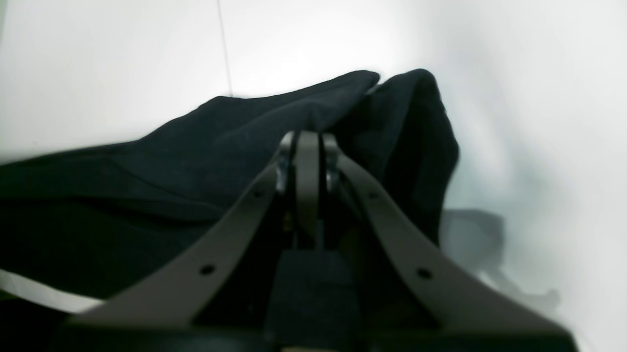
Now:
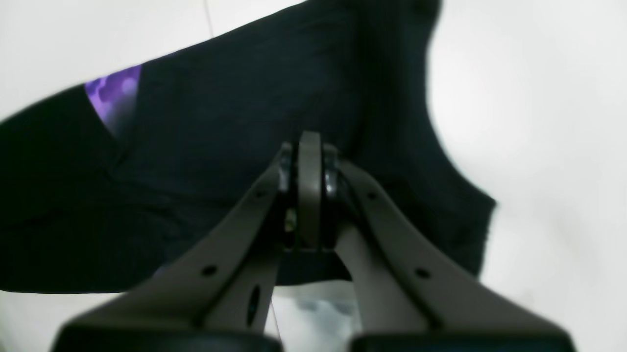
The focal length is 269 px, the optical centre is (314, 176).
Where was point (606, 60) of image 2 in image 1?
[573, 71]
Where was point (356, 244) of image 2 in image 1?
on the gripper
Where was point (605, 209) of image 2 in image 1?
[554, 212]
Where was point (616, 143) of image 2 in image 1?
[573, 152]
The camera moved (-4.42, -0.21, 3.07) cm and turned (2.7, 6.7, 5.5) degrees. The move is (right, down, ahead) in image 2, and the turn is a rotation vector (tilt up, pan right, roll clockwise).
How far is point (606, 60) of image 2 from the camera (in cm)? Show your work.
Same point in image 1: (573, 71)
Lens distortion: too large to triangulate
Estimated depth ≈ 17.1 cm
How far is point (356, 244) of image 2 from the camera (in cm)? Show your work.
Same point in image 1: it moves with the camera, so can't triangulate
Estimated depth ≈ 8.2 cm
